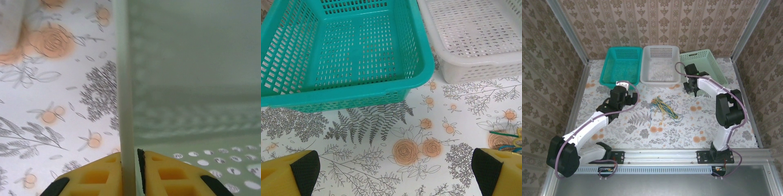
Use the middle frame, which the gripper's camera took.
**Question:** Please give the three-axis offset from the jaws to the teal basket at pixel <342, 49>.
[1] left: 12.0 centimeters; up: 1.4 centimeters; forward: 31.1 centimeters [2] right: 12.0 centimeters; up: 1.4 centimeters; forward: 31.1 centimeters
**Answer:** 1

